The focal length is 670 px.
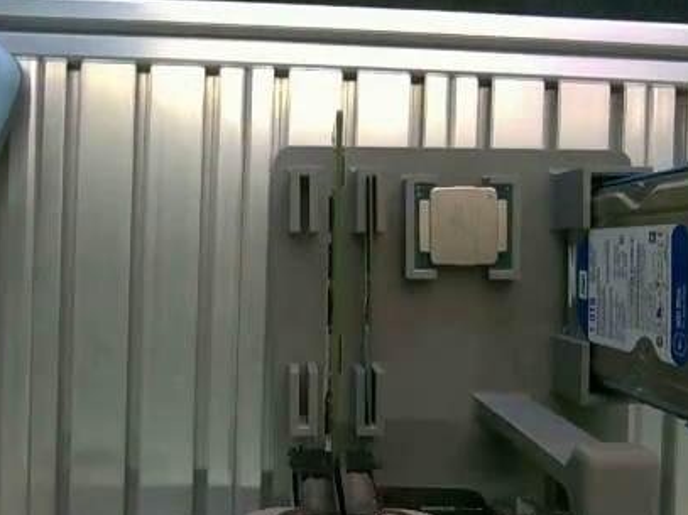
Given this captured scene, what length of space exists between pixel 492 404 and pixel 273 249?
15.0 cm

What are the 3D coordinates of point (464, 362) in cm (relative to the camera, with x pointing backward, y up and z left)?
(-38.6, -6.0, -6.8)

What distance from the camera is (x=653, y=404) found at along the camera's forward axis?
301 millimetres

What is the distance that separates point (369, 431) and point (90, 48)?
0.872ft

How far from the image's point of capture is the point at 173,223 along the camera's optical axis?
37.8 cm

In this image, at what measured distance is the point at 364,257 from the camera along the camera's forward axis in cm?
37.2

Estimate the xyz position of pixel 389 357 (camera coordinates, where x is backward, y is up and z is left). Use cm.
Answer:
(-38.1, -5.7, -2.6)

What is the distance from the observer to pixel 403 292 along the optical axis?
1.251 ft

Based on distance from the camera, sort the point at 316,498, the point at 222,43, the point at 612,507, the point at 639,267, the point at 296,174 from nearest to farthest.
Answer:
the point at 316,498, the point at 612,507, the point at 639,267, the point at 296,174, the point at 222,43

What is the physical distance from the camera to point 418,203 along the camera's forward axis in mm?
374

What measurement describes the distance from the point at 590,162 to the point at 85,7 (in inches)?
11.97

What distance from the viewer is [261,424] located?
38.2 centimetres

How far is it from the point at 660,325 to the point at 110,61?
12.44 inches

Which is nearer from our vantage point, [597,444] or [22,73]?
[597,444]

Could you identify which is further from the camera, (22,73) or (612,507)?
(22,73)

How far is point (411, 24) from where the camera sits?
39.0 cm

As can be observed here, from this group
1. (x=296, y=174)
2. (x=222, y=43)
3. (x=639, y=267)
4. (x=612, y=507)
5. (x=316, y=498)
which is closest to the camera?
(x=316, y=498)

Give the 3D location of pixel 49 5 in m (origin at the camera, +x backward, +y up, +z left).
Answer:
(-0.369, 0.144, 0.168)

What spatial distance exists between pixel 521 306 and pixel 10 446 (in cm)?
30.4

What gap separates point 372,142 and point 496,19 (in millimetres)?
104

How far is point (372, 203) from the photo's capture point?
1.161 feet

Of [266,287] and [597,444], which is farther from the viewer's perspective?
[266,287]

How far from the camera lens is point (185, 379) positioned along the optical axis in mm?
378
